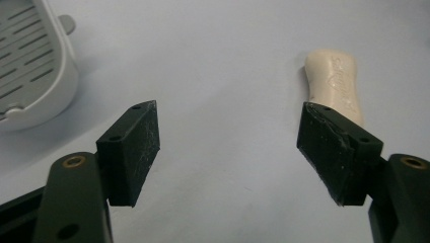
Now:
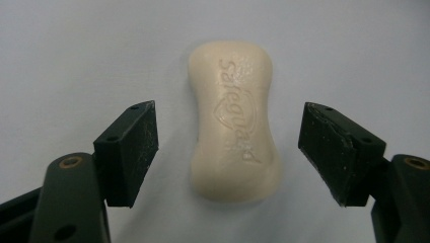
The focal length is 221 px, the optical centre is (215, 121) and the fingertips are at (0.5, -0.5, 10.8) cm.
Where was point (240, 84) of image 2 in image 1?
[343, 70]
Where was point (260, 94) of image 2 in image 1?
[353, 77]
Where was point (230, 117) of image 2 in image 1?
[337, 85]
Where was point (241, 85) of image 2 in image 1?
[343, 70]
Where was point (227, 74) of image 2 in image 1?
[335, 64]
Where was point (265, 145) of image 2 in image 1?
[357, 104]
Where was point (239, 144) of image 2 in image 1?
[343, 99]
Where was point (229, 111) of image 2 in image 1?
[336, 82]
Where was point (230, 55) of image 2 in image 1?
[337, 54]
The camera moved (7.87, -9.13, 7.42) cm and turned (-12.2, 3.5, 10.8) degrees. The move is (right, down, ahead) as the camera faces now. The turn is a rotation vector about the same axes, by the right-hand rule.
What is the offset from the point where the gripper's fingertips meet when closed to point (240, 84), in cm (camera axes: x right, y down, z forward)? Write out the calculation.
Match in image 1: (343, 70)
Lens distortion: small
Corrected for the turn = (343, 70) rotated by (12.2, -3.5, -10.8) degrees = (319, -4)
Shift in y = -4 - 84 = -88 px
Pixels from centre = -4 - 121 = -125 px
Depth = (focal length * move down - pixels from centre * move ahead) / shift = (221 * (-9.13) - (-125) * 7.42) / (-88) = (-2017.73 - (-927.5)) / (-88) = -1090.23 / (-88) = 12.4 cm
Right of the camera = (x - centre x) * depth / focal length = (240 - 215) * 12.4 / 221 = 1.4 cm
Down from the camera = (y - centre y) * depth / focal length = (84 - 121) * 12.4 / 221 = -2.1 cm
Offset = (right, down, depth) - fingertips = (1.4, -2.1, 12.4) - (0.5, -0.5, 10.8) = (0.9, -1.6, 1.6) cm
Would the fingertips close on that exact spot? no
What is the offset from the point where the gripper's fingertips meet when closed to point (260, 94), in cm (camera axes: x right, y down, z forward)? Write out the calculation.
Match in image 1: (353, 77)
Lens distortion: small
Corrected for the turn = (353, 77) rotated by (12.2, -3.5, -10.8) degrees = (330, 2)
Shift in y = 2 - 94 = -92 px
Pixels from centre = 2 - 121 = -119 px
Depth = (focal length * move down - pixels from centre * move ahead) / shift = (221 * (-9.13) - (-119) * 7.42) / (-92) = (-2017.73 - (-882.98)) / (-92) = -1134.75 / (-92) = 12.3 cm
Right of the camera = (x - centre x) * depth / focal length = (260 - 215) * 12.3 / 221 = 2.5 cm
Down from the camera = (y - centre y) * depth / focal length = (94 - 121) * 12.3 / 221 = -1.5 cm
Offset = (right, down, depth) - fingertips = (2.5, -1.5, 12.3) - (0.5, -0.5, 10.8) = (2.0, -1.0, 1.5) cm
Would the fingertips close on that exact spot? no
